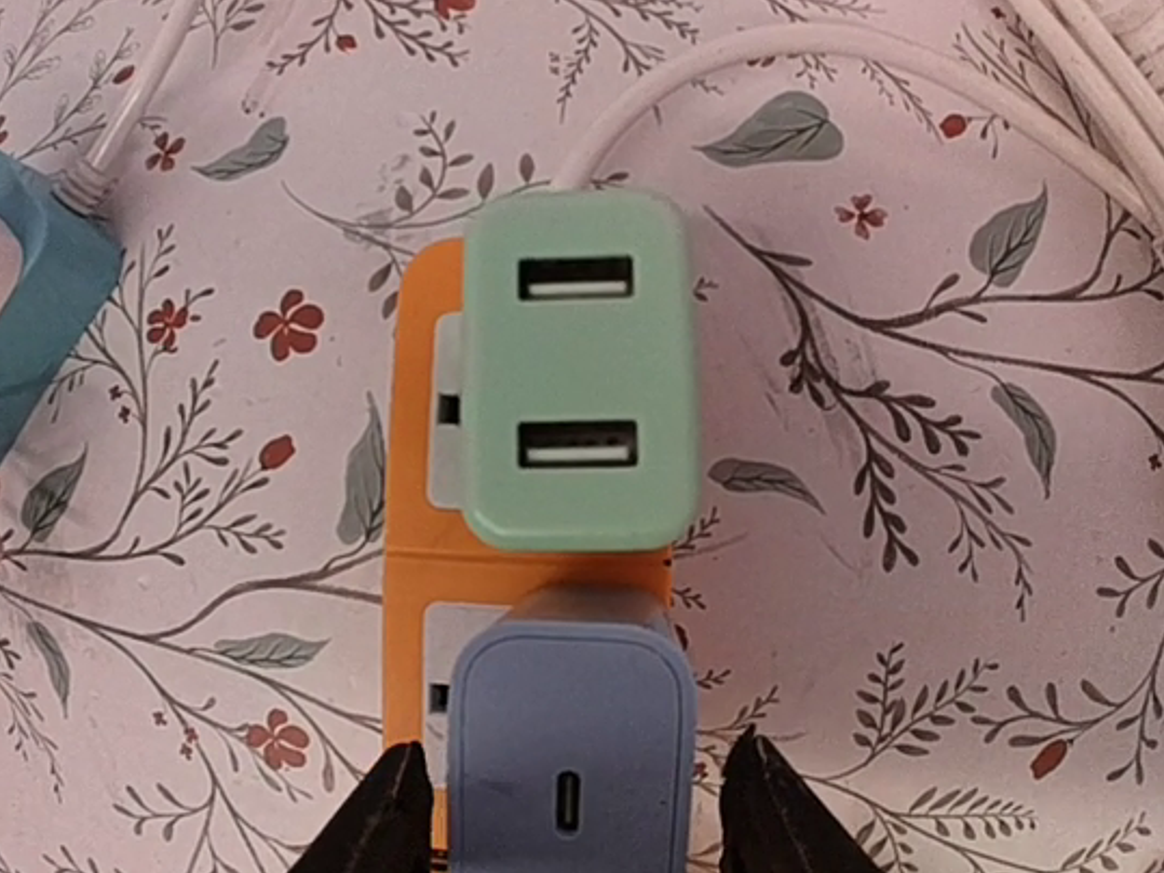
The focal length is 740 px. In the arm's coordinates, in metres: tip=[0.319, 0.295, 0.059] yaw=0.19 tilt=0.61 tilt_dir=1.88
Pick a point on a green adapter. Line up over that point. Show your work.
Green adapter: at (579, 366)
Where the gripper would land: (576, 774)
Offset right in the picture ≈ 0.004 m
Offset up in the picture ≈ 0.052 m
Picture right, in the arm's axes = (cos(yaw), sin(yaw)) = (cos(0.19), sin(0.19)) = (0.982, 0.189)
Picture up, in the arm's axes = (-sin(yaw), cos(yaw)) = (-0.189, 0.982)
Move = offset right × picture right + offset up × picture up = 0.004 × (0.982, 0.189) + 0.052 × (-0.189, 0.982) = (-0.006, 0.052) m
Goal = tip + move = (0.319, 0.295) + (-0.006, 0.052) = (0.313, 0.347) m
Length of the move = √((-0.006)² + 0.052²) = 0.052 m
Lined up before the move (within 0.02 m)? 0.052 ≥ 0.02, so no
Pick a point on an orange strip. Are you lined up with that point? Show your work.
Orange strip: at (415, 608)
Where the gripper would land: (576, 774)
Offset right in the picture ≈ -0.028 m
Offset up in the picture ≈ 0.022 m
Picture right, in the arm's axes = (cos(yaw), sin(yaw)) = (cos(0.19), sin(0.19)) = (0.982, 0.189)
Picture up, in the arm's axes = (-sin(yaw), cos(yaw)) = (-0.189, 0.982)
Move = offset right × picture right + offset up × picture up = -0.028 × (0.982, 0.189) + 0.022 × (-0.189, 0.982) = (-0.032, 0.016) m
Goal = tip + move = (0.319, 0.295) + (-0.032, 0.016) = (0.287, 0.311) m
Length of the move = √((-0.032)² + 0.016²) = 0.036 m
Lined up (within 0.02 m)? 0.036 ≥ 0.02, so no
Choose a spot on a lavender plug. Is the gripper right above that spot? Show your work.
Lavender plug: at (569, 759)
Where the gripper would land: (576, 774)
Offset right in the picture ≈ 0.001 m
Offset up in the picture ≈ 0.010 m
Picture right, in the arm's axes = (cos(yaw), sin(yaw)) = (cos(0.19), sin(0.19)) = (0.982, 0.189)
Picture up, in the arm's axes = (-sin(yaw), cos(yaw)) = (-0.189, 0.982)
Move = offset right × picture right + offset up × picture up = 0.001 × (0.982, 0.189) + 0.010 × (-0.189, 0.982) = (-0.001, 0.010) m
Goal = tip + move = (0.319, 0.295) + (-0.001, 0.010) = (0.318, 0.305) m
Length of the move = √((-0.001)² + 0.010²) = 0.010 m
Lined up (within 0.02 m)? 0.010 < 0.02, so yes
